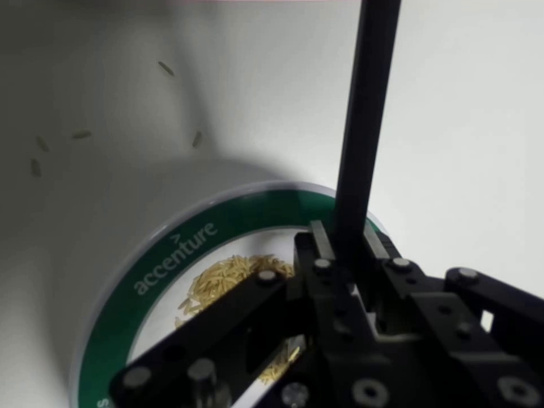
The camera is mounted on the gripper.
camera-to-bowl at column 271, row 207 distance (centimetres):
16.1
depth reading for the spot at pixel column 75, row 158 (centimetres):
16.9
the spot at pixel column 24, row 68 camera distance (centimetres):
15.4
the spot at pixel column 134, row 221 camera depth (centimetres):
18.6
